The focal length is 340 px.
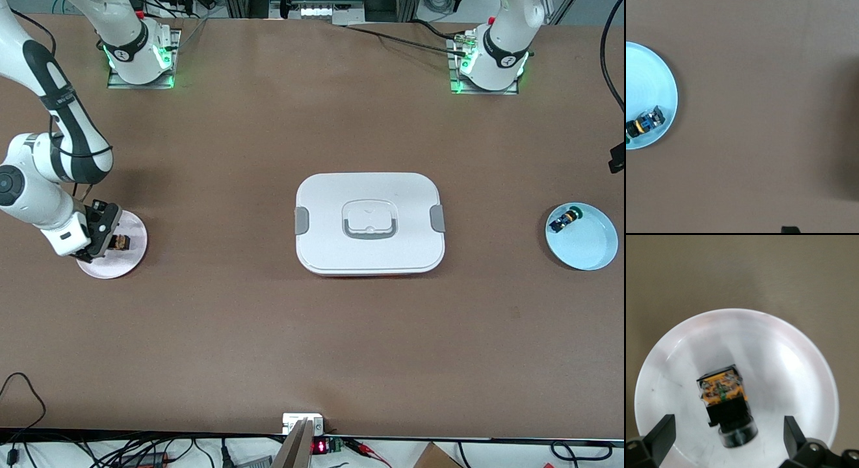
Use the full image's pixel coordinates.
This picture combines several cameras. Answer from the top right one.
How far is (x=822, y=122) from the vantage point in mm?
589

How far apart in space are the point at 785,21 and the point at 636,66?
0.257 metres

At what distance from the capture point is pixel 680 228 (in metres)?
0.621

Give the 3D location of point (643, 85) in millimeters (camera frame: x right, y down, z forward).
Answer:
(-169, -53, 557)

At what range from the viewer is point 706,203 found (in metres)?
0.612

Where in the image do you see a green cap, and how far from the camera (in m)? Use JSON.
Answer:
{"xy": [642, 127], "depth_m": 0.535}

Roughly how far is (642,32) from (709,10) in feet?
0.386

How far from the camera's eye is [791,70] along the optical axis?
0.567 metres

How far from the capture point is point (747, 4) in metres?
0.540

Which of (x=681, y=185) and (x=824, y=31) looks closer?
(x=824, y=31)

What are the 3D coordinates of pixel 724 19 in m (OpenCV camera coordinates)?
(-0.030, -0.159, 0.543)

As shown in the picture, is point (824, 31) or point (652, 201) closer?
point (824, 31)

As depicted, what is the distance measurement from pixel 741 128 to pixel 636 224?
26.8 centimetres

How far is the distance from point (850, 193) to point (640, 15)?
1.565ft

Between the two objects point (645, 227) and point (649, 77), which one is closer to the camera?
point (649, 77)

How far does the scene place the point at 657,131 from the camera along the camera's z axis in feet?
1.839

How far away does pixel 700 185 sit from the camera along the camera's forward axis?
604 mm

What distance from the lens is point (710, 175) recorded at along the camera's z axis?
601 mm
